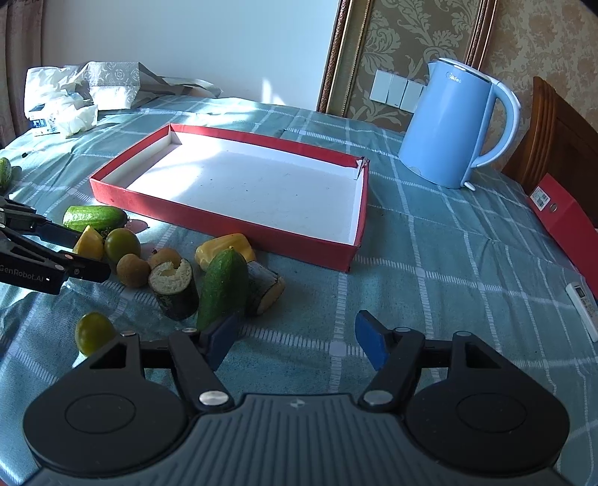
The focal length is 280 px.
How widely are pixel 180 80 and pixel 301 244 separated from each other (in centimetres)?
60.8

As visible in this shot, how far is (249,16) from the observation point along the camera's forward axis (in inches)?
22.67

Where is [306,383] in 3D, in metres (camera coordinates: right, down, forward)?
(0.007, 0.094, 0.182)

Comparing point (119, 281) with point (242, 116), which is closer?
point (119, 281)

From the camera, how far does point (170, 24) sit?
592mm

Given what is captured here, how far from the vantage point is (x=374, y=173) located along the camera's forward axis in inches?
17.05

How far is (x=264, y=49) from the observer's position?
2.118 feet

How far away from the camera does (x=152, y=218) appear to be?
0.275 metres

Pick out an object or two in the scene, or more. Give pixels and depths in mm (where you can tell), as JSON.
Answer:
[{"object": "blue kettle", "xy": [452, 123], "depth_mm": 397}, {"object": "whole cucumber", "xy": [224, 288], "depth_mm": 170}, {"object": "red carton", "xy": [564, 224]}, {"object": "white remote", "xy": [583, 310]}, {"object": "loose green fruit", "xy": [93, 333], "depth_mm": 147}]

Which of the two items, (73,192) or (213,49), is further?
(213,49)

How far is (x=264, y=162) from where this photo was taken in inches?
15.14

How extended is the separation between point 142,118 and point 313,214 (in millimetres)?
453

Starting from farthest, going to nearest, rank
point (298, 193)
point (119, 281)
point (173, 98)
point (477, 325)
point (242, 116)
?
point (173, 98), point (242, 116), point (298, 193), point (477, 325), point (119, 281)

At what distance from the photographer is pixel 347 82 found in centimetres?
62.8

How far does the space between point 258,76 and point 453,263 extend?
0.737 m

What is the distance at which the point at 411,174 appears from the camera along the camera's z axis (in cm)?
46.7

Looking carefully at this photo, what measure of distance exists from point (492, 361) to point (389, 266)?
0.720ft

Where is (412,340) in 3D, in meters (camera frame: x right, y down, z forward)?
(0.038, 0.030, 0.083)
